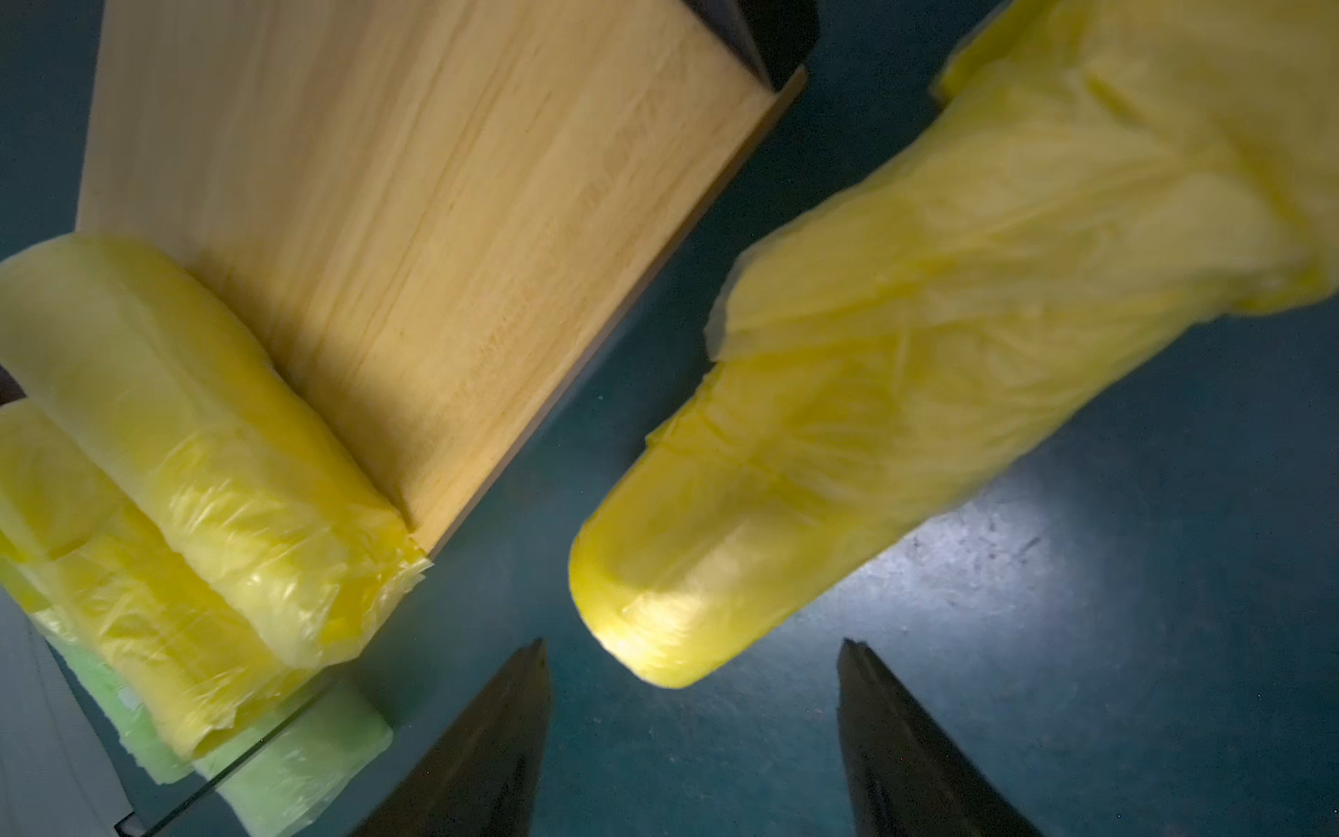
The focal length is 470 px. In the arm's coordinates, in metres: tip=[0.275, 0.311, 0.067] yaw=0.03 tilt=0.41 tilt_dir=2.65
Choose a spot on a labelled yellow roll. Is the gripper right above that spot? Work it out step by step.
Labelled yellow roll: at (132, 356)
Spot straight below the gripper: (691, 661)
Error right in the picture ≈ -0.172 m
Error up in the picture ≈ 0.051 m
Picture right, in the arm's axes = (cos(yaw), sin(yaw)) = (cos(0.03), sin(0.03)) = (1.000, 0.030)
Picture up, in the arm's axes = (-sin(yaw), cos(yaw)) = (-0.030, 1.000)
Move = error right × picture right + error up × picture up = -0.172 × (1.000, 0.030) + 0.051 × (-0.030, 1.000) = (-0.174, 0.046) m
Target = tip + move = (0.275, 0.311) + (-0.174, 0.046) = (0.101, 0.357) m
Distance to move = √((-0.174)² + 0.046²) = 0.180 m
Lined up (within 0.02 m)? 0.180 ≥ 0.02, so no
